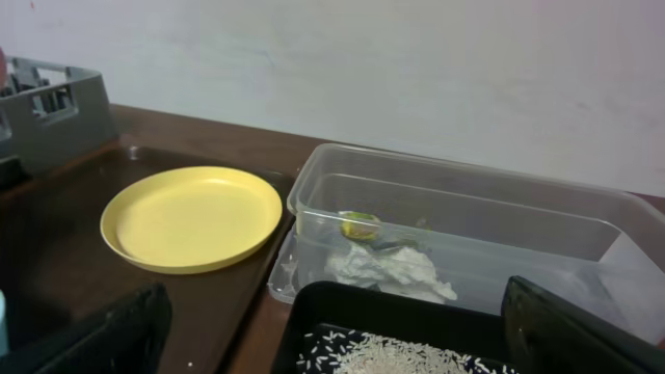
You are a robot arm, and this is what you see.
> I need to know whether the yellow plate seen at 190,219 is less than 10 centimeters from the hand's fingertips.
Nope
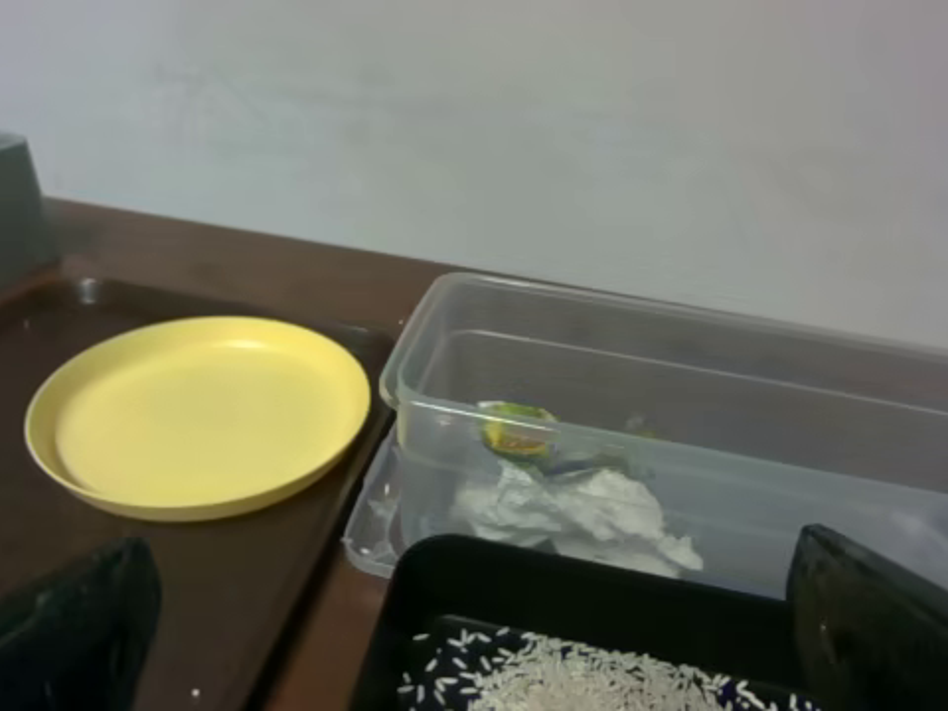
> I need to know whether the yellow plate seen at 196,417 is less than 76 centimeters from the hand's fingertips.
Yep
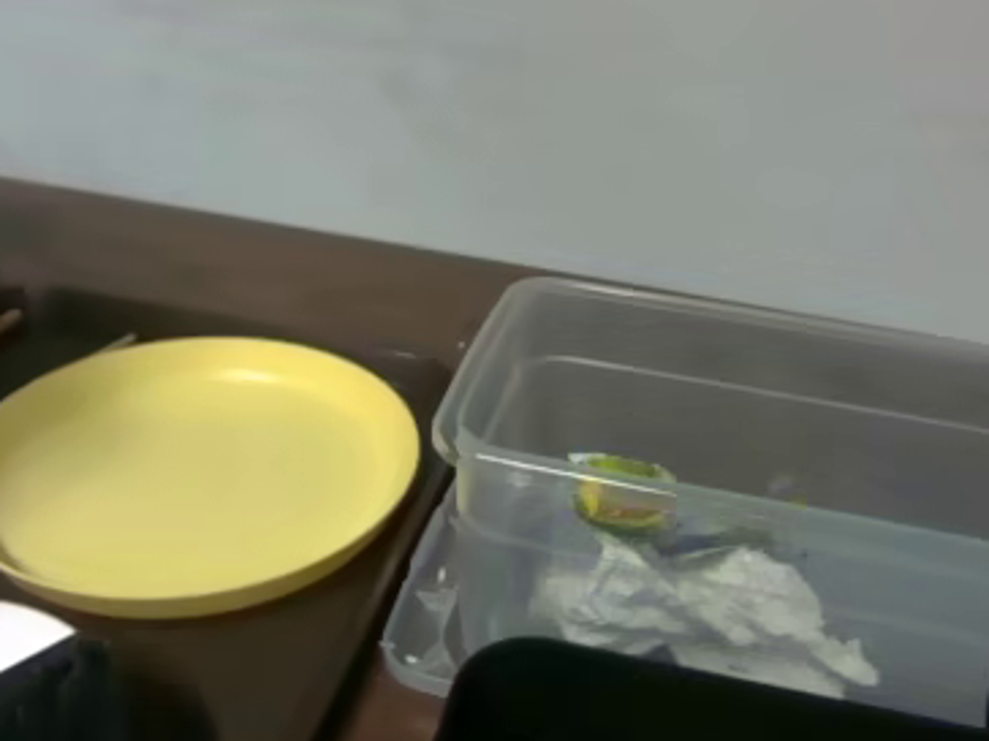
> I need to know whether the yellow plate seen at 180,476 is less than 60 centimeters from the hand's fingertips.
Yep
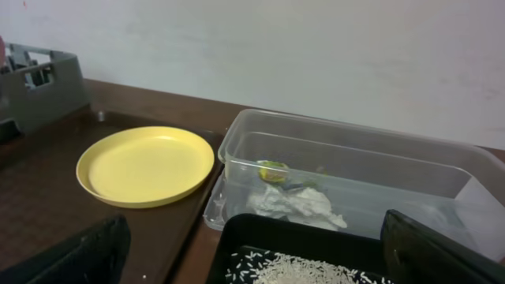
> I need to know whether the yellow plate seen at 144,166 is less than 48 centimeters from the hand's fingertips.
Yep
